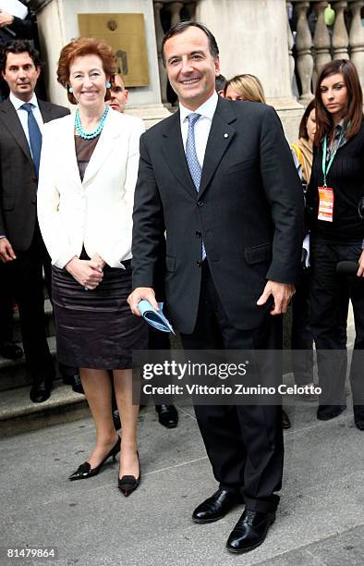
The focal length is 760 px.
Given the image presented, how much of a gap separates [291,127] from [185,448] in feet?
12.0

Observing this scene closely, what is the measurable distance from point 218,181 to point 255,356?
0.77 meters

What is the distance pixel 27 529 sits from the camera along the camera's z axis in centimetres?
356

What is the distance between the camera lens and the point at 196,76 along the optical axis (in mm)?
3117

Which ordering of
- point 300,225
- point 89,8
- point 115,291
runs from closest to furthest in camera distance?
point 300,225, point 115,291, point 89,8

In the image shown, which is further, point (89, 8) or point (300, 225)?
point (89, 8)

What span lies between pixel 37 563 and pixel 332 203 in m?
2.53

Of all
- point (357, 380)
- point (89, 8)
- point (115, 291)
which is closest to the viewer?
point (115, 291)

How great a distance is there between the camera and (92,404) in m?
4.13

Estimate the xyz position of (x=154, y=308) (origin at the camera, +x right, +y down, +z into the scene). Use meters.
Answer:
(-0.12, 0.11, 3.19)

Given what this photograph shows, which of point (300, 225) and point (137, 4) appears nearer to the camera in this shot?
point (300, 225)

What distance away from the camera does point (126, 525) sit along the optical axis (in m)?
3.53

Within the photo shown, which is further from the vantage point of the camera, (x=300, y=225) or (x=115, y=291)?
(x=115, y=291)

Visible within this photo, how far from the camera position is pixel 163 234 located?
3494 millimetres

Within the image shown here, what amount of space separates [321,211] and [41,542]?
7.92 feet

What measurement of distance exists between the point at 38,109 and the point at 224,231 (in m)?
2.32

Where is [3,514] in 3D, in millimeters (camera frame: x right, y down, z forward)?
(-882, 1142, 3734)

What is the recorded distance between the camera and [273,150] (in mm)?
3076

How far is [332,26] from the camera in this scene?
24.9ft

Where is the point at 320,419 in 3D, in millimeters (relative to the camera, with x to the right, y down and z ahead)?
(867, 855, 4750)

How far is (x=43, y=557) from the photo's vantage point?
3295 mm

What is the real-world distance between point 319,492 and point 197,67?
209cm

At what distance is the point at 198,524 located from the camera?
3.48 metres
